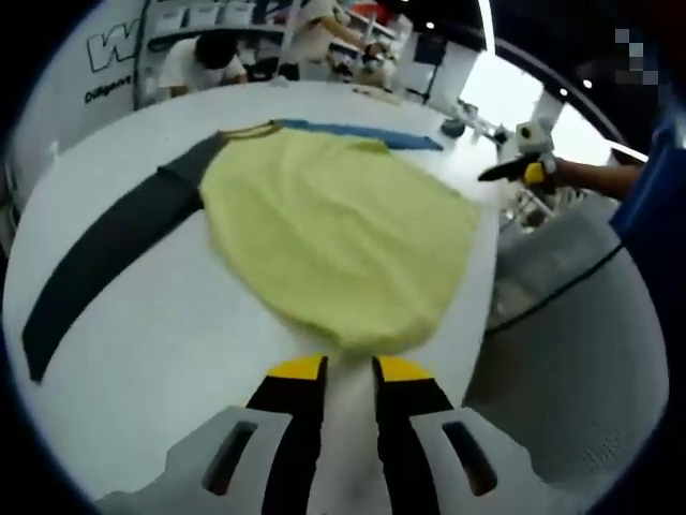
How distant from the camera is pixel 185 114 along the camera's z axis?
0.377 m

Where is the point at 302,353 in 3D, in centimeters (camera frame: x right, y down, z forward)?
(-3.3, 6.8, 15.2)

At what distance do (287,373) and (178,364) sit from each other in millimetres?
90

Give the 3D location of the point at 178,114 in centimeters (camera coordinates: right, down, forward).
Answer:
(-43.5, -37.0, 37.0)

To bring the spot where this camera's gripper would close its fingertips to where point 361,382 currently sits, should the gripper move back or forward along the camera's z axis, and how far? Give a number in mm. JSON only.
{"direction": "forward", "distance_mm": 27}

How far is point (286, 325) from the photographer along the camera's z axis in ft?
0.531

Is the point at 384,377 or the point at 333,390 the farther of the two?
the point at 333,390

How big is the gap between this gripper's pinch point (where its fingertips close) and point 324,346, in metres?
0.043

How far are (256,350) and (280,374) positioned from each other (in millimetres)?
66

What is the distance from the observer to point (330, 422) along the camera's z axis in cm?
12.3

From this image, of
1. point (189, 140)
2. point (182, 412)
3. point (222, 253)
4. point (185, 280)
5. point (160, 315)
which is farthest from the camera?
point (189, 140)

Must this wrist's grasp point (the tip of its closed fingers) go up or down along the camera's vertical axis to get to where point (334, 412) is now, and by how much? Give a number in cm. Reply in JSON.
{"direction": "down", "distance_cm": 5.4}

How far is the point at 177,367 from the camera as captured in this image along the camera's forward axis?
105 millimetres

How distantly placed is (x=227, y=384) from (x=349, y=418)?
3.35 inches

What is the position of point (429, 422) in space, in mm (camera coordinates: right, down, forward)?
(26, 53, 56)

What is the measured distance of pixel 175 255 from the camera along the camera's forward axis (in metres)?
0.157

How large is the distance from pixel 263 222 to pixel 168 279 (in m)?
0.109

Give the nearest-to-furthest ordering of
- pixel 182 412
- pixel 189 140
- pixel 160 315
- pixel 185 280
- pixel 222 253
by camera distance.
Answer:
pixel 182 412, pixel 160 315, pixel 185 280, pixel 222 253, pixel 189 140

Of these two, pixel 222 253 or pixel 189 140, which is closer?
pixel 222 253

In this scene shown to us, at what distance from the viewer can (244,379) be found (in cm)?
12.2

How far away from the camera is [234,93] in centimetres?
64.3

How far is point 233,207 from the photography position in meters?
0.219

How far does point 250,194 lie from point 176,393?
0.213m

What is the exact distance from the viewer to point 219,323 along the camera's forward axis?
140 millimetres

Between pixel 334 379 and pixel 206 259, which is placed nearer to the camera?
pixel 334 379

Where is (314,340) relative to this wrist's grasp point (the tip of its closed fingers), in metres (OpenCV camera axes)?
(-0.023, 0.011, 0.038)

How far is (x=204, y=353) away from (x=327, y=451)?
0.340 feet
